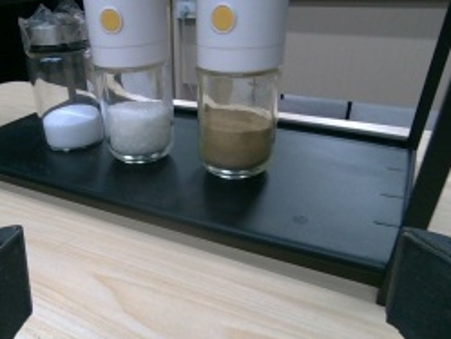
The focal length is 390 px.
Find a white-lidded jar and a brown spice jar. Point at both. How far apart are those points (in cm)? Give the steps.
White-lidded jar: pixel (127, 24), depth ≈ 26.9 cm
Brown spice jar: pixel (234, 131), depth ≈ 27.7 cm
Gap across the image ≈ 10.3 cm
Depth gap = 27.7 − 26.9 = 0.8 cm
Distance = √(gap across the image² + depth gap²) = √(10.3² + 0.8²) = 10.3 cm
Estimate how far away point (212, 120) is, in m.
0.280
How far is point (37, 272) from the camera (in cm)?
23.8
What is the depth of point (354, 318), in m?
0.199
